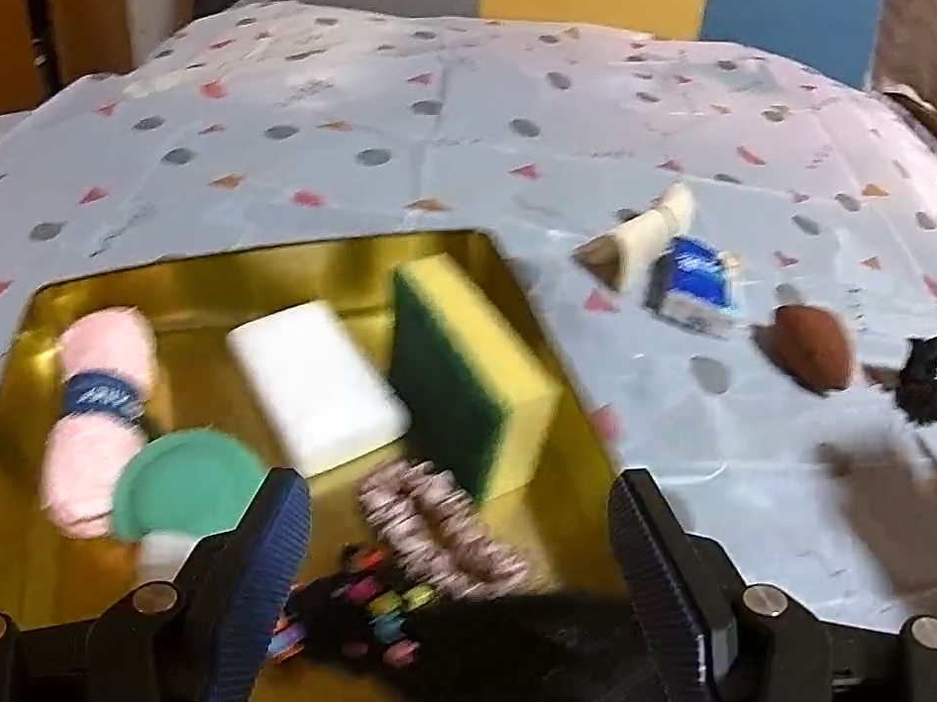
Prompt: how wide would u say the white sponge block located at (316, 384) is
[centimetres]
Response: 5.8

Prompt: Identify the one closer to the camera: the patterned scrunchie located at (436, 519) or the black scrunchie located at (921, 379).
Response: patterned scrunchie

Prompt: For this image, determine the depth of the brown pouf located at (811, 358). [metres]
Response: 0.349

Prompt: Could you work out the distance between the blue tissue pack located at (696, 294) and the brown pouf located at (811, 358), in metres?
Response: 0.090

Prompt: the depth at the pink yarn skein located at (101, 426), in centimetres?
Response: 24.4

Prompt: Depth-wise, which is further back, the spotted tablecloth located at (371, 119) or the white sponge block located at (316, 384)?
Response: spotted tablecloth

